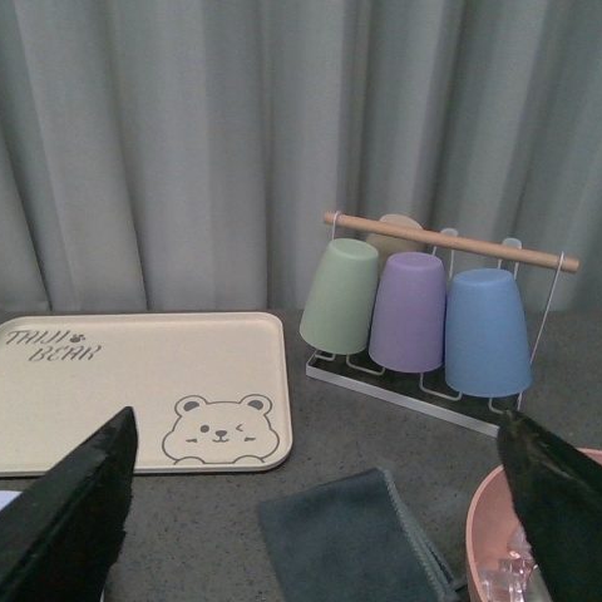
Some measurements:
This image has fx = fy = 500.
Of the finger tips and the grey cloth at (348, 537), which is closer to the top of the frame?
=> The finger tips are closer to the top edge than the grey cloth at (348, 537).
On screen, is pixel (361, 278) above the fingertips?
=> Yes.
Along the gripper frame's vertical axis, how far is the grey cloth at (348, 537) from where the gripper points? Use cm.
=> It's 28.7cm down.
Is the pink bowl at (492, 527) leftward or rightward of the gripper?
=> From what I can see, right.
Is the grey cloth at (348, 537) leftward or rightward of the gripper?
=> From what I can see, right.
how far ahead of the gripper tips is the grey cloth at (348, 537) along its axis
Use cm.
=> Looks like 17.5cm.
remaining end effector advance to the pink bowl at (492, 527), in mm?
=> Around 147mm to go.
